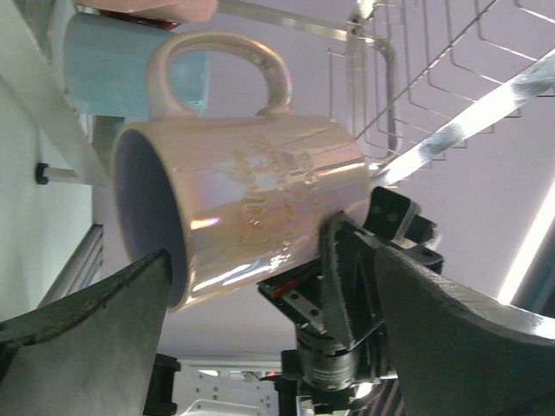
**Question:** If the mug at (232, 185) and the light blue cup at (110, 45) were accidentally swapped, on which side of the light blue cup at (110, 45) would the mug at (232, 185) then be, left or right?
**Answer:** left

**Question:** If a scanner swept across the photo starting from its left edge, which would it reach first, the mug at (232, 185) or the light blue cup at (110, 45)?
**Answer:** the light blue cup

